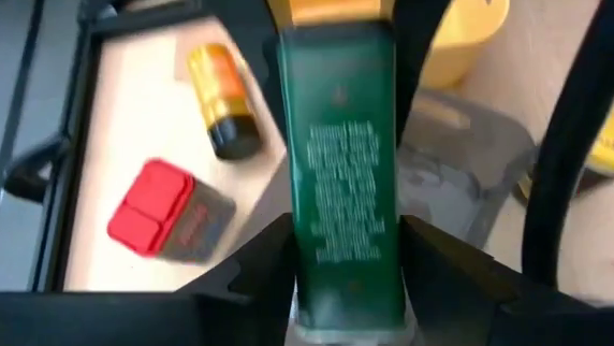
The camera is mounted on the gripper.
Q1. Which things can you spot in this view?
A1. I can see a dark green rectangular item, a black gripper, a small yellow-orange bottle with a black cap, a red-topped square container, a grey tray and some yellow objects.

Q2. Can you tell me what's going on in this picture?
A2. A black gripper is holding up a dark green rectangular item with pale writing on it, above a light surface with a few small containers and a grey tray.

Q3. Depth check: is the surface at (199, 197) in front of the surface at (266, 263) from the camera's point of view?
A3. No

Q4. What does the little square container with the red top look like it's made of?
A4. It looks like it's made of plastic.

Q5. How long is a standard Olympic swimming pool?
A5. 50 metres

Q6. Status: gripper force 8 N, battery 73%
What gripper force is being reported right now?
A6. The reported gripper force is 8 N.

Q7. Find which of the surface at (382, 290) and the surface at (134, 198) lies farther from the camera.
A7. The surface at (134, 198)

